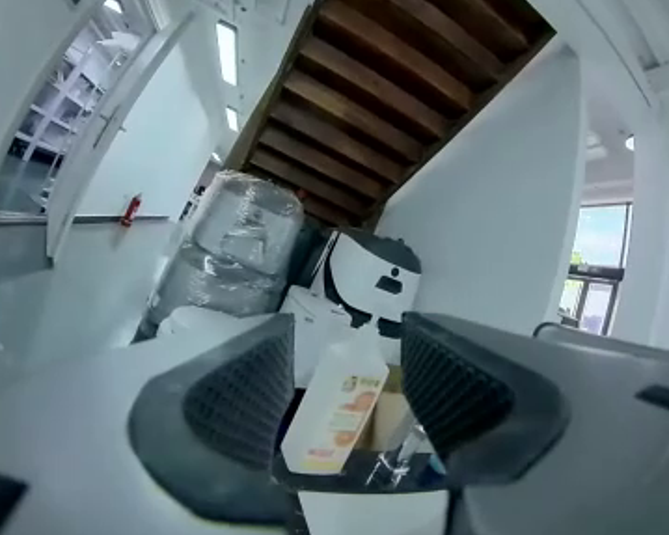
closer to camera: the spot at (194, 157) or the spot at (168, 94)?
The spot at (168, 94) is in front.
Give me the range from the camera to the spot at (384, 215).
About 2.48 meters.
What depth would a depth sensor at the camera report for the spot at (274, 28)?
1.73 meters.
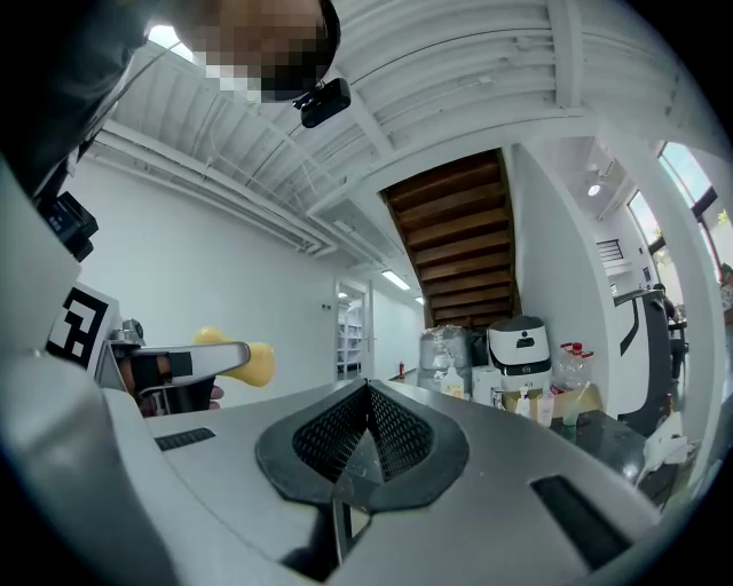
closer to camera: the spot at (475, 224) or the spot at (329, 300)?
The spot at (475, 224) is in front.
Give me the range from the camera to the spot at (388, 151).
About 1.19 meters.
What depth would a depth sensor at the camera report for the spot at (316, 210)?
1.64 meters.
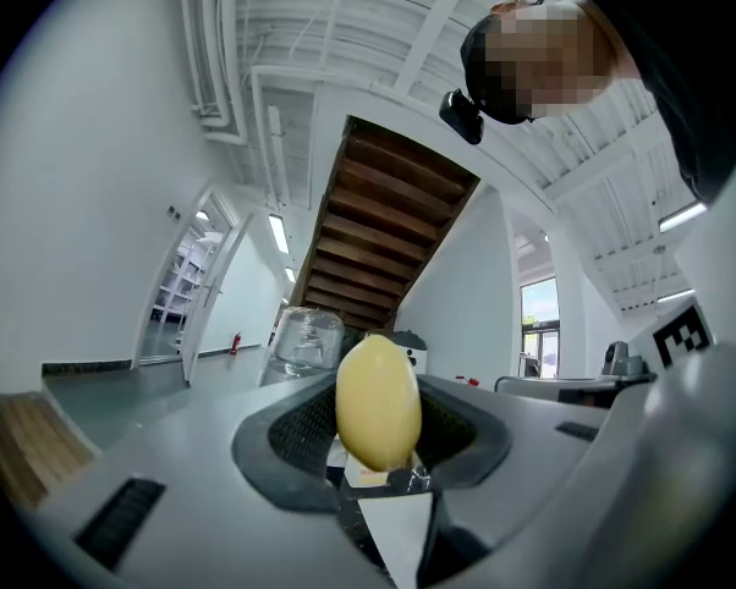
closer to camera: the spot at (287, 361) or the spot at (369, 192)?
The spot at (287, 361) is in front.
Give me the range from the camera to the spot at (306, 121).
About 1.22 meters.
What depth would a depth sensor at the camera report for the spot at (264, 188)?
1.91 meters.
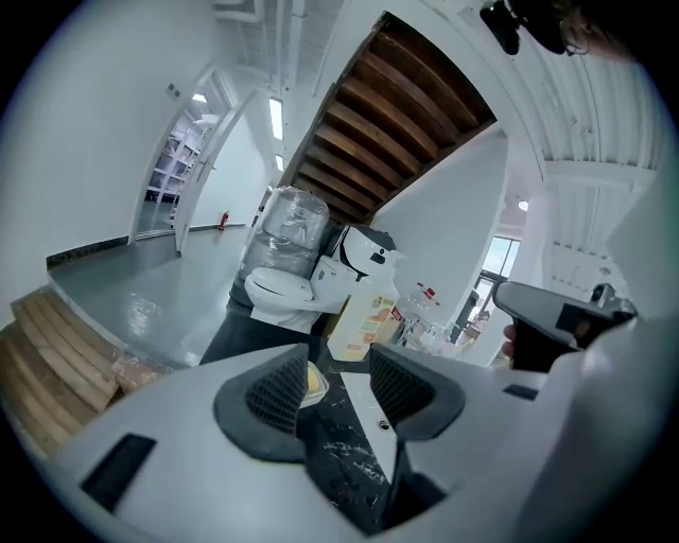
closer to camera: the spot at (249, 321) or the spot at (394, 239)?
The spot at (249, 321) is in front.
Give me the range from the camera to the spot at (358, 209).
About 2.34 meters.
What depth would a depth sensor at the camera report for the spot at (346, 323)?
0.37 meters.
